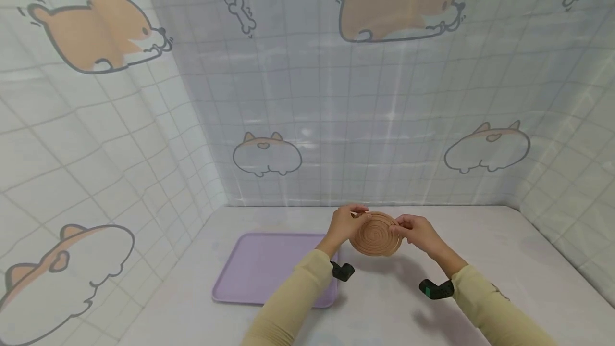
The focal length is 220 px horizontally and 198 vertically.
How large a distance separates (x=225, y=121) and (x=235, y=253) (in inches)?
16.11

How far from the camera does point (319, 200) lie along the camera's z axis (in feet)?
2.52

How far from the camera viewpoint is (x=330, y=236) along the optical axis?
446 millimetres

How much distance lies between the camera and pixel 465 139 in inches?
23.30

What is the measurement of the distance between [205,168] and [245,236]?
0.887 ft

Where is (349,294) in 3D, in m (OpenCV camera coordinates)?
(0.077, 0.308, 0.511)

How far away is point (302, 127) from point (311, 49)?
201 millimetres

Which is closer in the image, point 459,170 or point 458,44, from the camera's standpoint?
point 458,44

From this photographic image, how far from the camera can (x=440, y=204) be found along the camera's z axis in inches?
28.95

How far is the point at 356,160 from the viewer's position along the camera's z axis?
65.3 centimetres

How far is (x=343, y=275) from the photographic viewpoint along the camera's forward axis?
439 millimetres

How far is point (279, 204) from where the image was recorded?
0.80m

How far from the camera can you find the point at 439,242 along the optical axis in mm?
428

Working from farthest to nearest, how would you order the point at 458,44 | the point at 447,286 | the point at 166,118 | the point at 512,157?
the point at 512,157 > the point at 166,118 > the point at 458,44 > the point at 447,286

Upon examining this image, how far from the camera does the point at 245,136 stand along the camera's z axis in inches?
24.52

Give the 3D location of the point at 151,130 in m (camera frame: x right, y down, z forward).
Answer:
(-0.362, -0.105, 0.491)

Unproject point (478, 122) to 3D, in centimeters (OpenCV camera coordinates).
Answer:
(40.3, -14.0, 55.3)

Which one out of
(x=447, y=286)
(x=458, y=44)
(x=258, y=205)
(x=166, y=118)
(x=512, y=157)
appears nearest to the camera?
(x=447, y=286)

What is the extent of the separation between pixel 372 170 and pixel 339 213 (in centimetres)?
24.3

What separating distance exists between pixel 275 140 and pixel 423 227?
1.436 feet

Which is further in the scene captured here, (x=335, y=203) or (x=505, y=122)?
(x=335, y=203)

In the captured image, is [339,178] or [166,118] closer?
[166,118]

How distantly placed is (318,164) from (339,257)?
0.30 m
